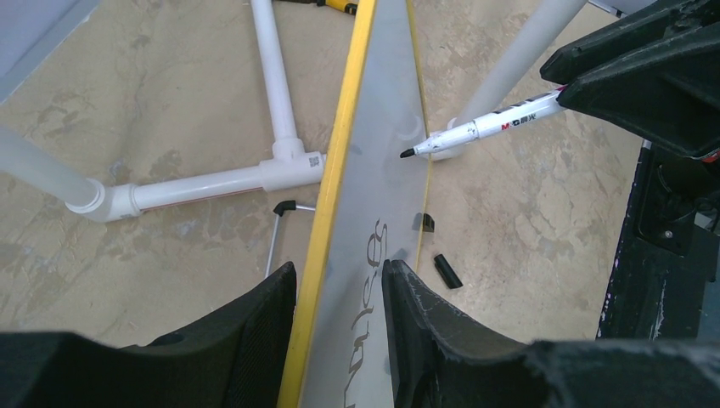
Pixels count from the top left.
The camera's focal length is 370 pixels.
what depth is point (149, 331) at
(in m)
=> 0.349
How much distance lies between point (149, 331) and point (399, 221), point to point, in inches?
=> 11.0
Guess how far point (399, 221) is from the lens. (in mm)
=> 236
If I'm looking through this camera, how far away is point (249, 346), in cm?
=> 8.6
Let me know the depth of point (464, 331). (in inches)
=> 3.1
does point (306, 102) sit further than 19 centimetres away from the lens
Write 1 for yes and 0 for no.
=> 1
